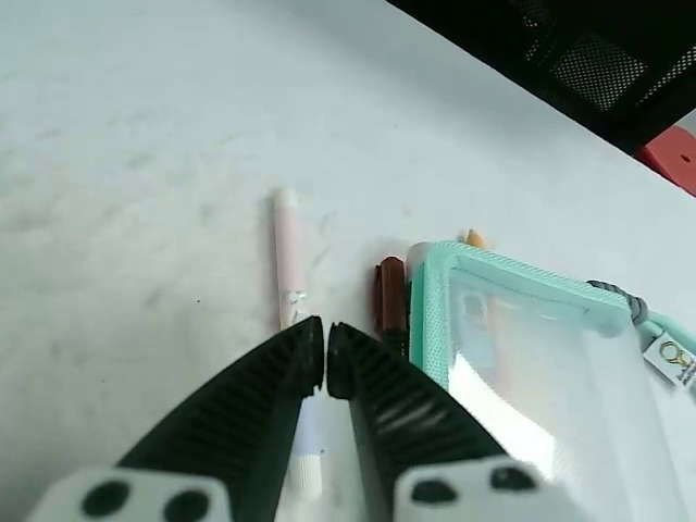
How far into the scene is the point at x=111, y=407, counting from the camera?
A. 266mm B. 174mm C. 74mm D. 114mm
B. 174mm
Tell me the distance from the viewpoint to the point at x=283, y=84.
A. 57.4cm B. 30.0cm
B. 30.0cm
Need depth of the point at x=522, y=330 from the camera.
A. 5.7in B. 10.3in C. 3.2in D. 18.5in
B. 10.3in
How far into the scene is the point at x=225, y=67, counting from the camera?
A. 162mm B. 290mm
B. 290mm
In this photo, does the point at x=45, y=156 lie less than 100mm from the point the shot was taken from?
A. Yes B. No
B. No
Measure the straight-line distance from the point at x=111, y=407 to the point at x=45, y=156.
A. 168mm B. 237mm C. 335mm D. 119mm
D. 119mm
